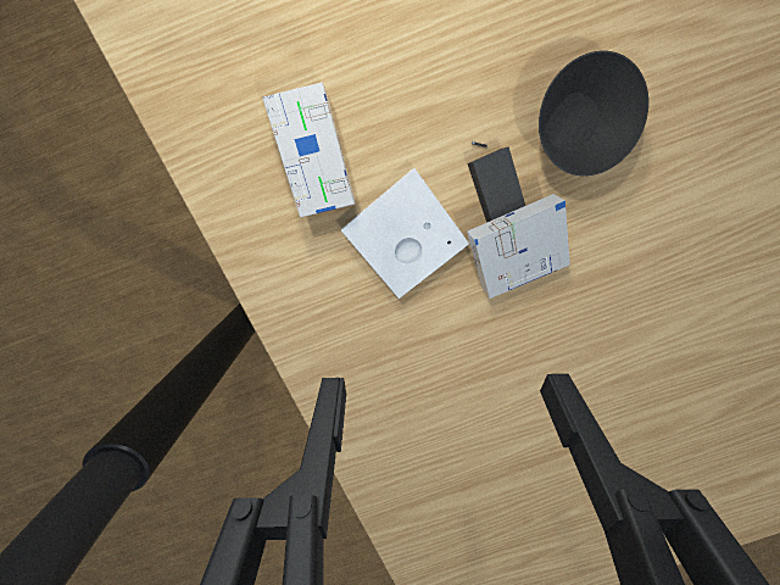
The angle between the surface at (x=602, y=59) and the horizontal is 61 degrees.
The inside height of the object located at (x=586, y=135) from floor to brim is 41 mm.
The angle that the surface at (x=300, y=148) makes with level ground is 0 degrees.
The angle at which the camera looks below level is 72 degrees.
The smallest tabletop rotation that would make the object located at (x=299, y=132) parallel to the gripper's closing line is 78 degrees.
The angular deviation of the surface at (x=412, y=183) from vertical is 89 degrees.
